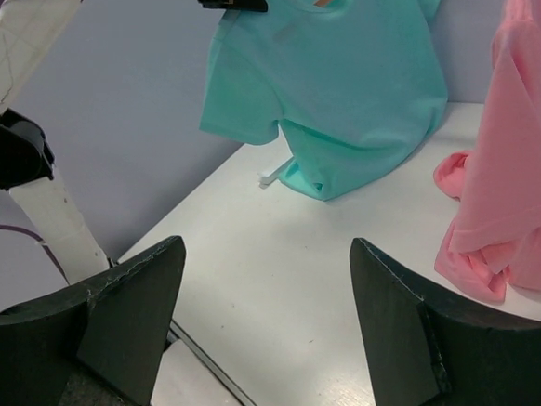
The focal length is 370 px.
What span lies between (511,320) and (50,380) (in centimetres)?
8.6

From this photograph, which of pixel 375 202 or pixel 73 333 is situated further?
pixel 375 202

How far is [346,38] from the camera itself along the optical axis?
608 mm

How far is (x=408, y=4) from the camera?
62.9cm

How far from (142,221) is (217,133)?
1.503 ft

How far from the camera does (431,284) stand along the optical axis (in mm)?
93

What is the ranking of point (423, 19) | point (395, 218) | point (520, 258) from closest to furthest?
1. point (520, 258)
2. point (395, 218)
3. point (423, 19)

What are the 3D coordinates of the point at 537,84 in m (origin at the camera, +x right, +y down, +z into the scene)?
(0.183, -0.082, 0.242)

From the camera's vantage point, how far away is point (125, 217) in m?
0.93

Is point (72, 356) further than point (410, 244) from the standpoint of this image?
No

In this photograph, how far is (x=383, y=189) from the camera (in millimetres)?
671

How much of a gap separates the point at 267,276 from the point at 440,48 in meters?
0.56

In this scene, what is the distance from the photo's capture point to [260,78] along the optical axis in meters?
0.57

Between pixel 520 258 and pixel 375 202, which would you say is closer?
pixel 520 258

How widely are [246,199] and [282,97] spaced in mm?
303

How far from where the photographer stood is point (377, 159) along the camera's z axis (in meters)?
0.69

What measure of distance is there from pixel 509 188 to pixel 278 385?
0.37 metres

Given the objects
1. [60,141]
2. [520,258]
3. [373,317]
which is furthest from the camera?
[60,141]

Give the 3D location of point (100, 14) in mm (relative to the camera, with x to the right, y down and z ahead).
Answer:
(-366, -407, 782)

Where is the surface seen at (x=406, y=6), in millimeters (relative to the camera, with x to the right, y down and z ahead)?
(241, -347, 630)

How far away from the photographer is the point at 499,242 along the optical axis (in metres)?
0.33

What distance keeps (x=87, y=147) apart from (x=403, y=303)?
0.88m

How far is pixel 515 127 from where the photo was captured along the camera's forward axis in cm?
26.5
